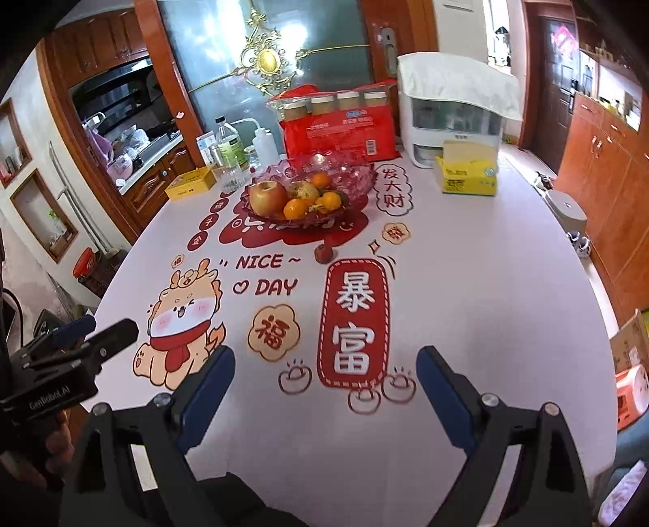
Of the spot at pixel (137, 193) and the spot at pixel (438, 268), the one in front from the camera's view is the spot at pixel (438, 268).
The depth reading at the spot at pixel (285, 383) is 29.7 cm.
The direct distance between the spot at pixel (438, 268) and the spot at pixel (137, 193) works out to 168.9 cm.
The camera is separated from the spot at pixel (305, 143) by 54.3 cm.
